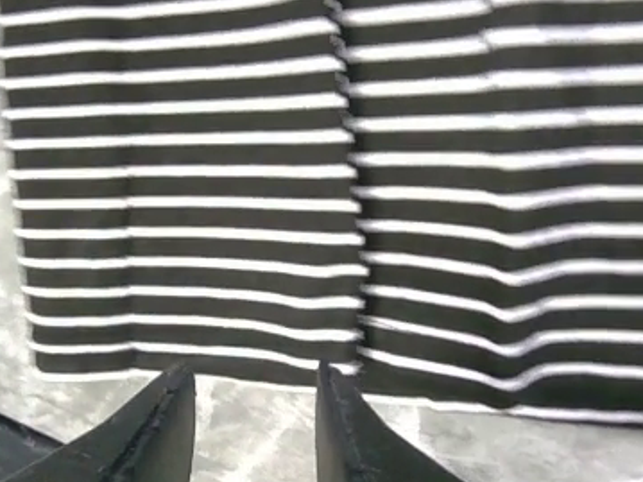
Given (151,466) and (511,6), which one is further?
(511,6)

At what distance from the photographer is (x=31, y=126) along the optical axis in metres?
0.244

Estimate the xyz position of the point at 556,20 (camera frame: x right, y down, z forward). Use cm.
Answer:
(5.9, -5.5, 18.5)

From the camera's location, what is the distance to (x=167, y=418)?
110 mm

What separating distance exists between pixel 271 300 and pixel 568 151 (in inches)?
3.87

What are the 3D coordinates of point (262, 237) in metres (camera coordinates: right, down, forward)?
(-0.019, -0.001, 0.223)

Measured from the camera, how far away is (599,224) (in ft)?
0.624

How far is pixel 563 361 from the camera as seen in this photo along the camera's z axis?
0.200 meters

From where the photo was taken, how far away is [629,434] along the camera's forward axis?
0.197 m

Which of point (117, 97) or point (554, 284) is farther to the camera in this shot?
point (117, 97)

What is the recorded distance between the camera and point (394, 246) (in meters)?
0.209

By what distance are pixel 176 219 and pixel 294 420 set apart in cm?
7.8

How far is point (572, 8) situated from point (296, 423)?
0.147 metres

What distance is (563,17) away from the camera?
0.184 meters

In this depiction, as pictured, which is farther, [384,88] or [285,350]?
[285,350]

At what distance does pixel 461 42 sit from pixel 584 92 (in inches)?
1.35

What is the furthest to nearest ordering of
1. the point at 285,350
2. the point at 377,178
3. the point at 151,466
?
the point at 285,350 → the point at 377,178 → the point at 151,466

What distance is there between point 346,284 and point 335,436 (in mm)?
115

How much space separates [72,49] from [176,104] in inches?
1.67

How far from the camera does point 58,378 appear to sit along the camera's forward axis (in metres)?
0.263

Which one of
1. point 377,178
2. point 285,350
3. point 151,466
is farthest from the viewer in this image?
point 285,350

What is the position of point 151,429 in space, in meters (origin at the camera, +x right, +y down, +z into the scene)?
(-0.026, 0.028, 0.103)

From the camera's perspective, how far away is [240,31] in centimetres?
21.2
